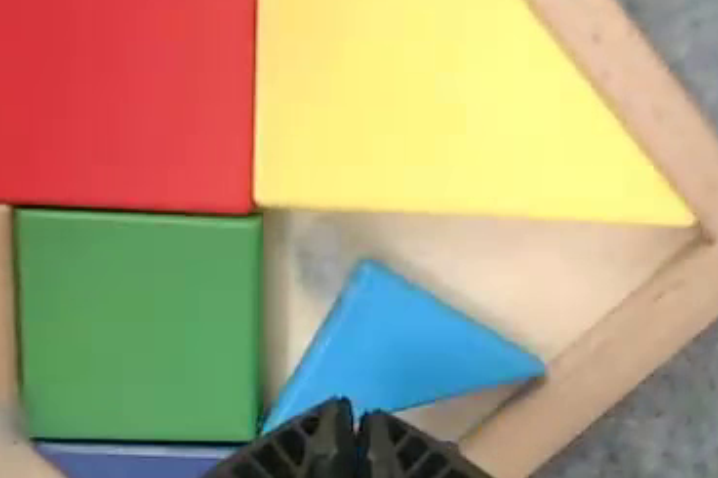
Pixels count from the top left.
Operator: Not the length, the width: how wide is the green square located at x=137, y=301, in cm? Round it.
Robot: 4
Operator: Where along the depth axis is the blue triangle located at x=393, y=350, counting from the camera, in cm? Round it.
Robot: 14
